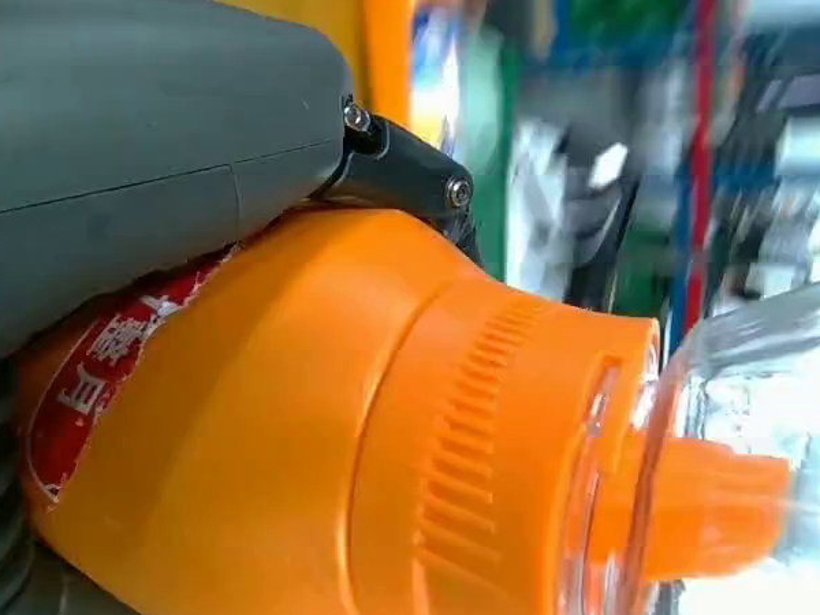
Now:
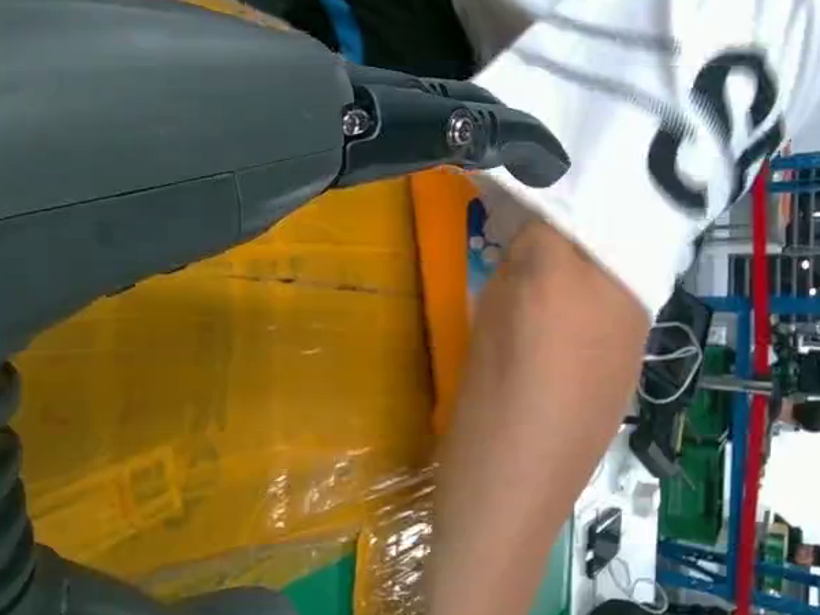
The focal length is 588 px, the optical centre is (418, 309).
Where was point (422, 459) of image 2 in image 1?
hidden
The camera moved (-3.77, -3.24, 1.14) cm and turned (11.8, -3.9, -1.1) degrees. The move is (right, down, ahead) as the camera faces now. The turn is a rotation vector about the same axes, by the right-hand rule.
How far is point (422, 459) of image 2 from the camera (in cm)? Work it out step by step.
In image 1: hidden, so can't triangulate
Depth by eye ~ 47.3 cm
